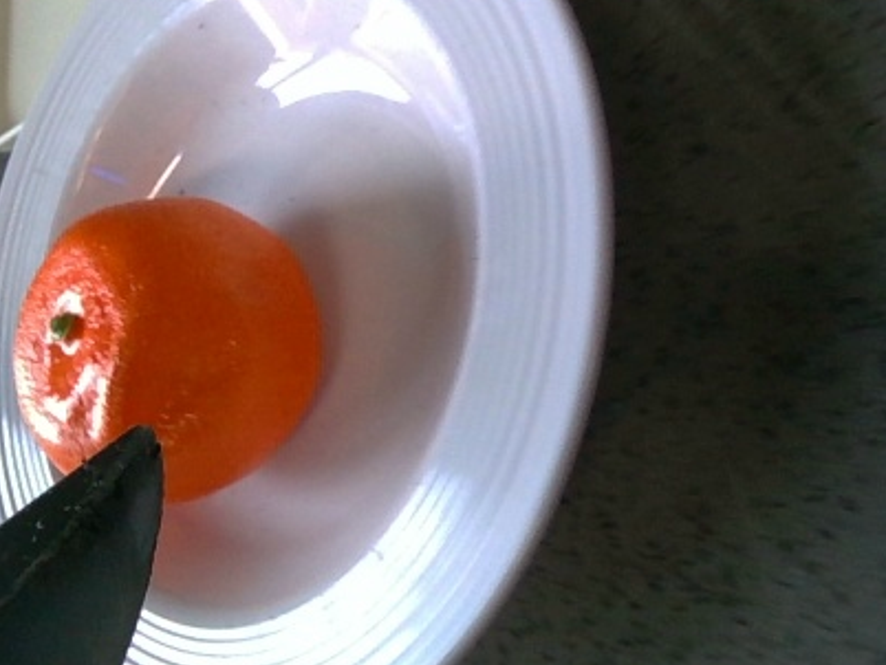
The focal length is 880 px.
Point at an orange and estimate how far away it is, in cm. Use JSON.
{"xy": [168, 315], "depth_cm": 18.5}
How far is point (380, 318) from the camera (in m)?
0.213
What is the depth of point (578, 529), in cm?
17.7
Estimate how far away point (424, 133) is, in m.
0.210
